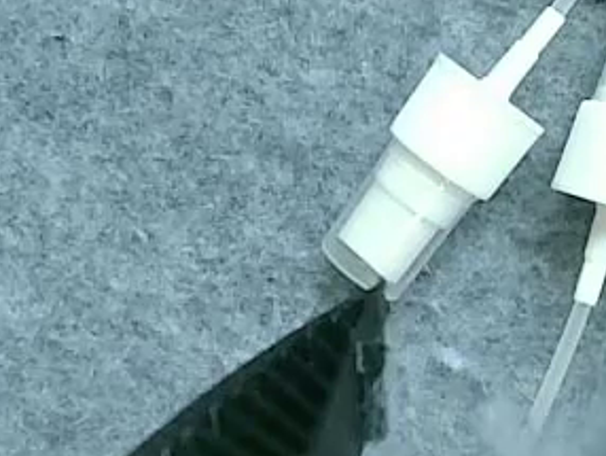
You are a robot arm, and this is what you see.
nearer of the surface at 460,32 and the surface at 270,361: the surface at 270,361
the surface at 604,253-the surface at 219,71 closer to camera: the surface at 604,253
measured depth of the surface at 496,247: 178 mm
